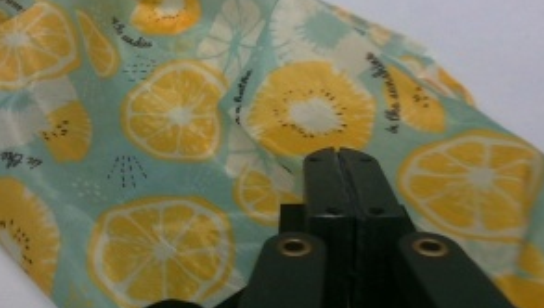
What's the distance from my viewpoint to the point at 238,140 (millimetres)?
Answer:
194 millimetres.
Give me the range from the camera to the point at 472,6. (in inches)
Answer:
11.5 inches, roughly.
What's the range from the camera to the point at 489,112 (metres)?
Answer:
Looks like 0.237 metres.
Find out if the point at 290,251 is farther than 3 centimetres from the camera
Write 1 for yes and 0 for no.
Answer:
1
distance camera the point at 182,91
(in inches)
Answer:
Maybe 8.3 inches.
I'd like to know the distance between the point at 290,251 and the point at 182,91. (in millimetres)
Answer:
154 millimetres
